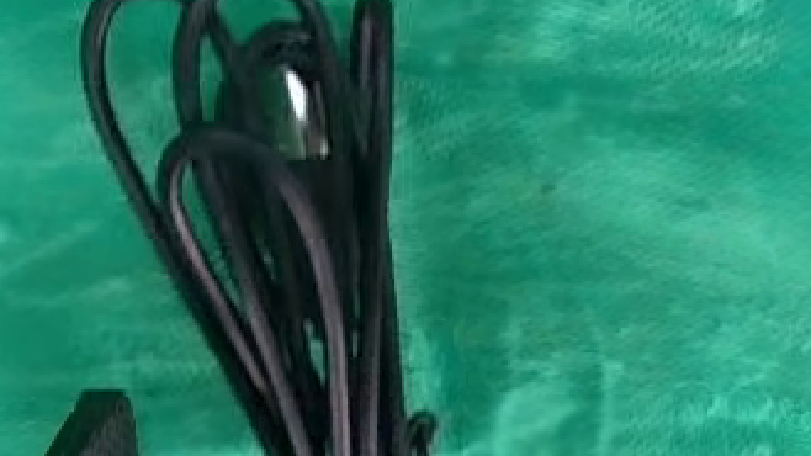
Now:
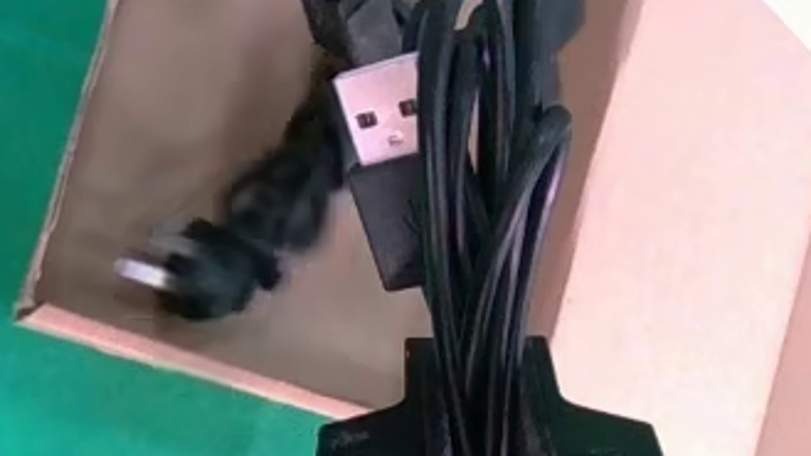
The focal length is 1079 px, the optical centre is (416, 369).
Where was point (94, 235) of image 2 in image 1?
out of view
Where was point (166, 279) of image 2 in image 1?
out of view
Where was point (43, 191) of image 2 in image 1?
out of view
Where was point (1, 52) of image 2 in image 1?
out of view
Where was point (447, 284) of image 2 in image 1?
moved
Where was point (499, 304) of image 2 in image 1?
moved
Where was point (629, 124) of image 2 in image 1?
out of view
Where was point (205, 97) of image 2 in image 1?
out of view
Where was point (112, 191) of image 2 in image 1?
out of view
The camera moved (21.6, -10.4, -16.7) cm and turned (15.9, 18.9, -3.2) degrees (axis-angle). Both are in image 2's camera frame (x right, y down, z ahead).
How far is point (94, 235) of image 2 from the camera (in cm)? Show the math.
Same point in image 1: out of view, so can't triangulate
Depth by eye: about 38.6 cm
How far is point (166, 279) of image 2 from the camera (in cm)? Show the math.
Same point in image 1: out of view, so can't triangulate
Depth by eye: about 40.0 cm
